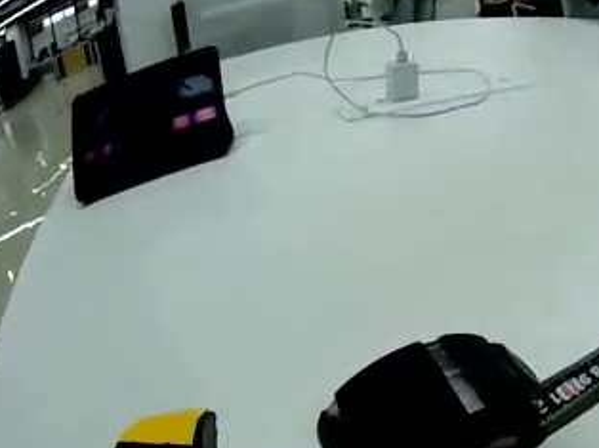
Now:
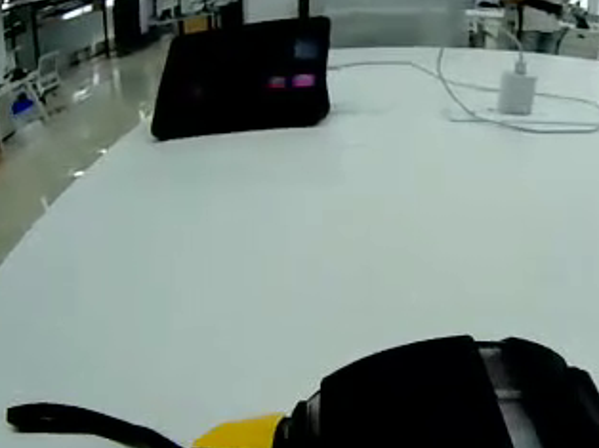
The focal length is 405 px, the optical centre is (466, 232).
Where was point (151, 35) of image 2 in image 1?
[33, 78]
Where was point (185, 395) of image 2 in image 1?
hidden
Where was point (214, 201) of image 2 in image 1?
[160, 256]
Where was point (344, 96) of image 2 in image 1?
[242, 115]
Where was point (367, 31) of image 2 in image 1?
[244, 28]
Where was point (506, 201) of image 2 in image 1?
[414, 192]
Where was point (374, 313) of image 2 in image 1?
[333, 323]
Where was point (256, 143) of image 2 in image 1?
[177, 186]
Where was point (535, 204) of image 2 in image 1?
[440, 189]
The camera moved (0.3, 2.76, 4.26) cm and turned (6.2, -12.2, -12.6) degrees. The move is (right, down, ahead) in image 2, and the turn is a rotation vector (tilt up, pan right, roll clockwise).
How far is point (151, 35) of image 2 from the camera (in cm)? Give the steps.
Match in image 1: (33, 78)
Lens distortion: too large to triangulate
Estimated depth ≈ 371.0 cm
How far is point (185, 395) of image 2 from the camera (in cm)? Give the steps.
Match in image 1: hidden, so can't triangulate
Estimated depth ≈ 14.5 cm
